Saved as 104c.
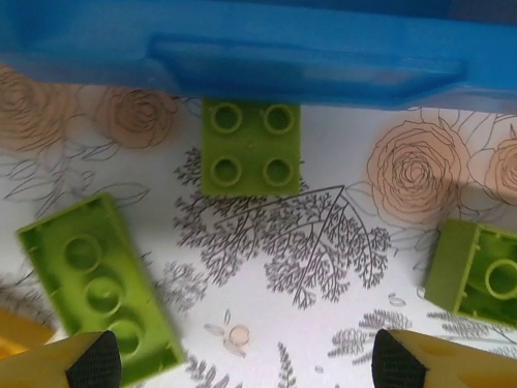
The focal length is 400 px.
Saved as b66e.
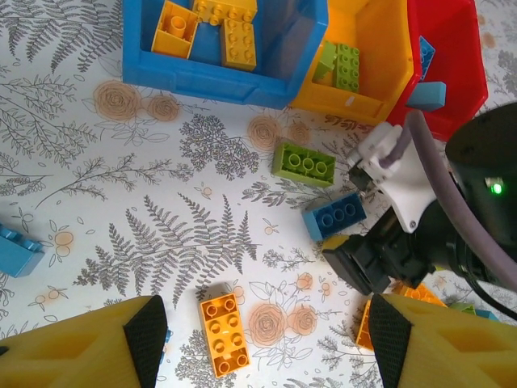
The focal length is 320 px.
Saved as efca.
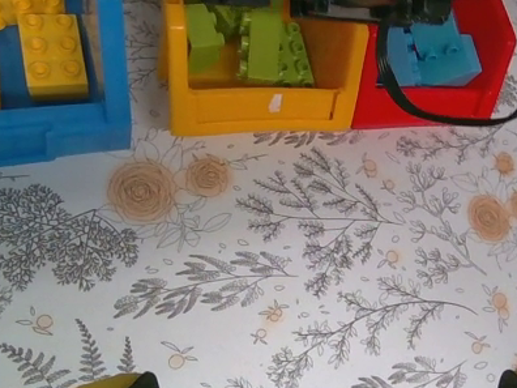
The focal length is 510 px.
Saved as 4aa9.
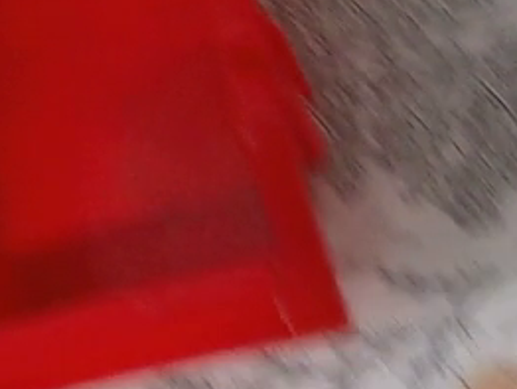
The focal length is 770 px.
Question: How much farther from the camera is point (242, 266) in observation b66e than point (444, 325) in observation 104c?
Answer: 145 millimetres

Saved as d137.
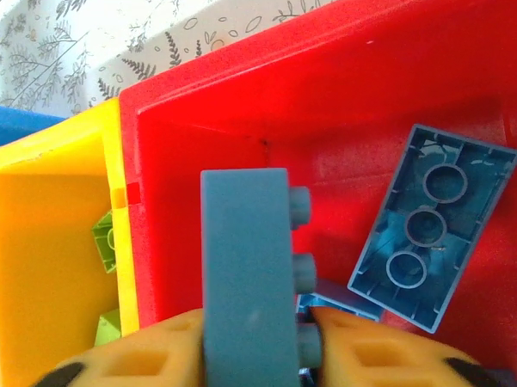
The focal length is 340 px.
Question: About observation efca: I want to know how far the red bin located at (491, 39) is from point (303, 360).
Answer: 264 millimetres

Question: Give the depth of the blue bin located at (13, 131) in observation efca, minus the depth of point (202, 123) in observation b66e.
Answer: -53 millimetres

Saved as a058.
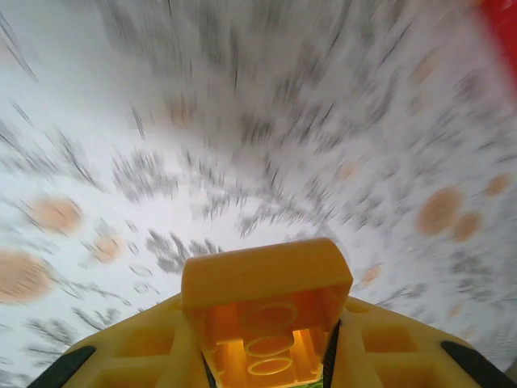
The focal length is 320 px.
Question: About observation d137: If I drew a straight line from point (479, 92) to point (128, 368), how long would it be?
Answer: 133 millimetres

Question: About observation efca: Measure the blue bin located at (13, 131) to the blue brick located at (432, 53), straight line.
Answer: 280 millimetres

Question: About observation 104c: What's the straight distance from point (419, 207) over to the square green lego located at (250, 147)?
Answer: 72 millimetres

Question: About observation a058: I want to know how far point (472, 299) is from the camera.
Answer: 304 millimetres

